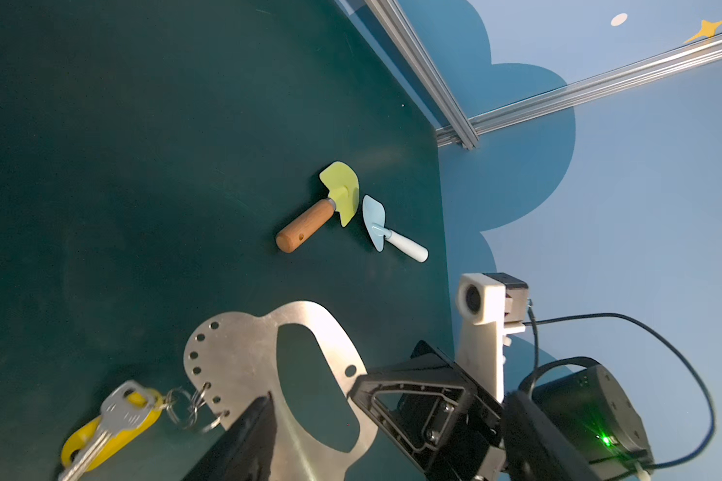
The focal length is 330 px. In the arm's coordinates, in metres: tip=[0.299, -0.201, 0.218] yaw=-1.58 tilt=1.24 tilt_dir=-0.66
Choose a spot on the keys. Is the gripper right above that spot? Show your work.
Keys: at (115, 418)
Spot straight below the gripper: (76, 390)
Offset right in the image ≈ 0.021 m
Offset up in the image ≈ -0.016 m
Image right, in the arm's axes = (cos(yaw), sin(yaw)) = (cos(-1.58), sin(-1.58)) = (-0.009, -1.000)
Image up, in the arm's axes = (-sin(yaw), cos(yaw)) = (1.000, -0.009)
Move = offset right × image right + offset up × image up = 0.021 × (-0.009, -1.000) + (-0.016) × (1.000, -0.009) = (-0.016, -0.021) m
New position = tip + move = (0.299, -0.201) + (-0.016, -0.021) = (0.283, -0.222) m
Distance to move = √((-0.016)² + (-0.021)²) = 0.026 m
Lined up (within 0.02 m)? 0.026 ≥ 0.02, so no
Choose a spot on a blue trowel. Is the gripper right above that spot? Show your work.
Blue trowel: at (377, 223)
Spot straight below the gripper: (76, 390)
Offset right in the image ≈ 0.300 m
Offset up in the image ≈ 0.192 m
Image right, in the arm's axes = (cos(yaw), sin(yaw)) = (cos(-1.58), sin(-1.58)) = (-0.009, -1.000)
Image up, in the arm's axes = (-sin(yaw), cos(yaw)) = (1.000, -0.009)
Move = offset right × image right + offset up × image up = 0.300 × (-0.009, -1.000) + 0.192 × (1.000, -0.009) = (0.189, -0.302) m
New position = tip + move = (0.299, -0.201) + (0.189, -0.302) = (0.488, -0.503) m
Distance to move = √(0.189² + (-0.302)²) = 0.356 m
Lined up (within 0.02 m)? 0.356 ≥ 0.02, so no
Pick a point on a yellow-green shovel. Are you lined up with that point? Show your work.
Yellow-green shovel: at (338, 193)
Spot straight below the gripper: (76, 390)
Offset right in the image ≈ 0.193 m
Offset up in the image ≈ 0.192 m
Image right, in the arm's axes = (cos(yaw), sin(yaw)) = (cos(-1.58), sin(-1.58)) = (-0.009, -1.000)
Image up, in the arm's axes = (-sin(yaw), cos(yaw)) = (1.000, -0.009)
Move = offset right × image right + offset up × image up = 0.193 × (-0.009, -1.000) + 0.192 × (1.000, -0.009) = (0.190, -0.195) m
New position = tip + move = (0.299, -0.201) + (0.190, -0.195) = (0.489, -0.396) m
Distance to move = √(0.190² + (-0.195)²) = 0.272 m
Lined up (within 0.02 m)? 0.272 ≥ 0.02, so no
